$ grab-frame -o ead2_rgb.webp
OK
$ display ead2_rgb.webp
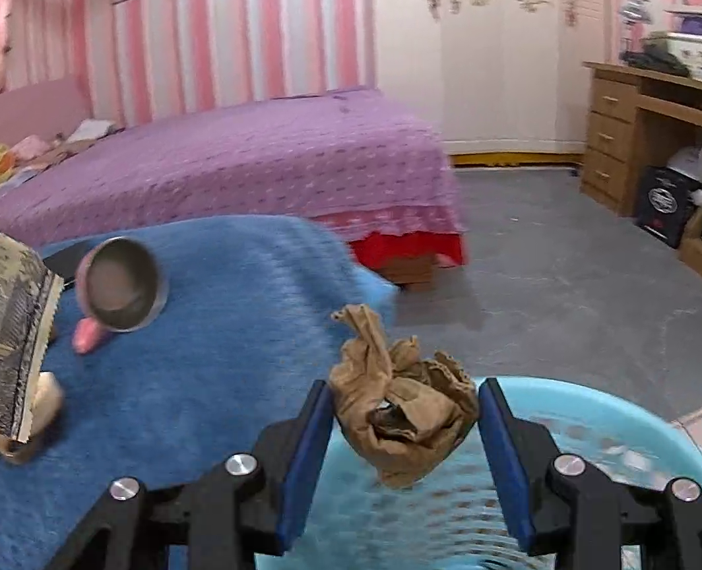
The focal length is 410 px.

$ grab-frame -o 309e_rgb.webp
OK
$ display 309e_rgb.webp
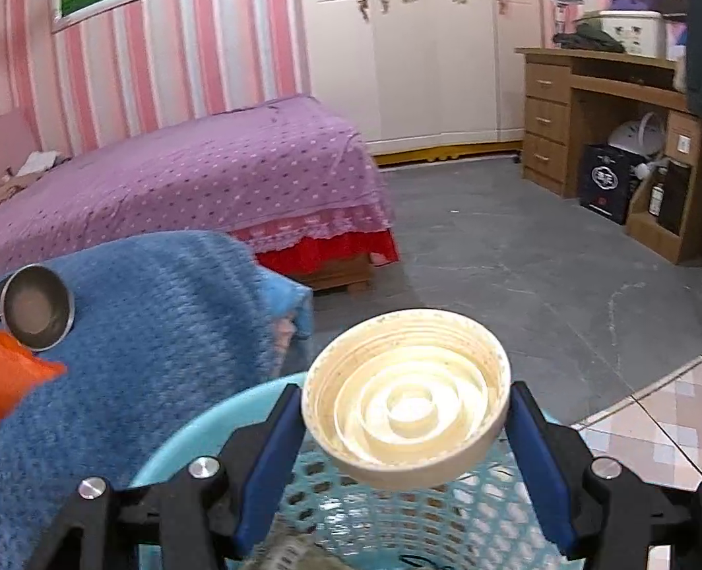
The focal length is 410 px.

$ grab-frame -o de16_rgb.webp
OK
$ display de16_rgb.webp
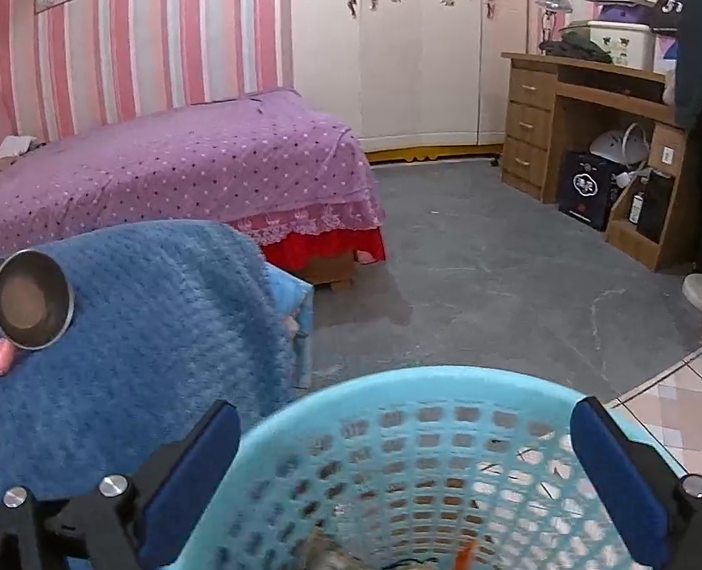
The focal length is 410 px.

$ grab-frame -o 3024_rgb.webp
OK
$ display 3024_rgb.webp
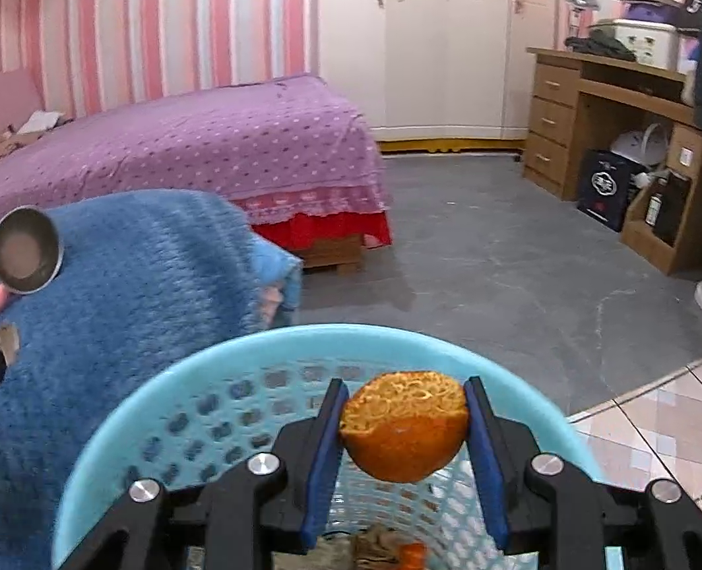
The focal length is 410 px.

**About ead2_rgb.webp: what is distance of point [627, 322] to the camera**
38.6 inches.

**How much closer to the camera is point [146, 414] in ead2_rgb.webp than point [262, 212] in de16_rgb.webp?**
29.6 inches.

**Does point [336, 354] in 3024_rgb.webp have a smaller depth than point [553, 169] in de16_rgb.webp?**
Yes.

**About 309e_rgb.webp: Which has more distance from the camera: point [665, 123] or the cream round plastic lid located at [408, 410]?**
Point [665, 123].

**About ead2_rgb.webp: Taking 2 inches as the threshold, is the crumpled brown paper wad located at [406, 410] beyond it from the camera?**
Yes.

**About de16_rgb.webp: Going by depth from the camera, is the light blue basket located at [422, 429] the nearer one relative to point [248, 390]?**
Yes.

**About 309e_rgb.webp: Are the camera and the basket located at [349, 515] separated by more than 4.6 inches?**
Yes.

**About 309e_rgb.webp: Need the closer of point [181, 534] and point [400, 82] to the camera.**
Point [181, 534].

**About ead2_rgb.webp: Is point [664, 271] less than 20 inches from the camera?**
No.

